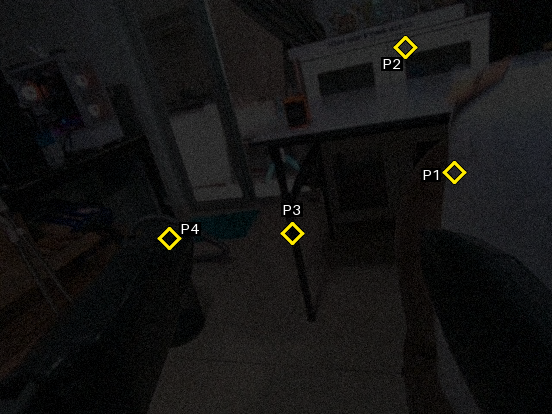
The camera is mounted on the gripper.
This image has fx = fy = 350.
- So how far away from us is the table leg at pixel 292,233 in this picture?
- ~42.1 inches
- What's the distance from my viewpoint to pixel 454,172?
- ~13.9 inches
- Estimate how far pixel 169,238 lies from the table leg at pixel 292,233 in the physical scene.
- ~39.0 inches
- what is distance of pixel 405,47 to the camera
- ~50.2 inches
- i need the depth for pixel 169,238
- ~3.2 inches
